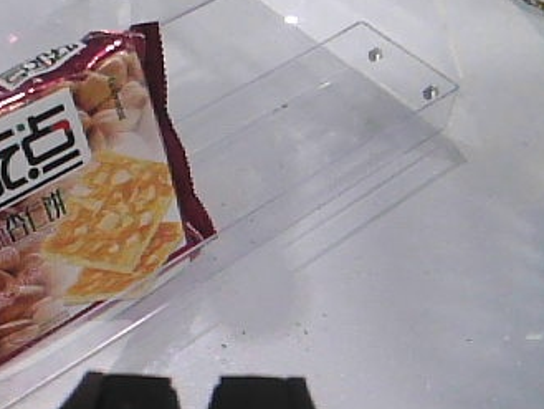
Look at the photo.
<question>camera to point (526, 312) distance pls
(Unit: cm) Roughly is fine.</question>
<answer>41cm</answer>
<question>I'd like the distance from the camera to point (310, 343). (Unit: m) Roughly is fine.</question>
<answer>0.39m</answer>
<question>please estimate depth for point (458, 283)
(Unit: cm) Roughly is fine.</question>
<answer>42cm</answer>
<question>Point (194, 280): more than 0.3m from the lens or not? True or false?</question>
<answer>true</answer>
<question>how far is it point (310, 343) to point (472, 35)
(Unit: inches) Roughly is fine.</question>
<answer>11in</answer>
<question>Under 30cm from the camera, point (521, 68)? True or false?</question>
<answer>false</answer>
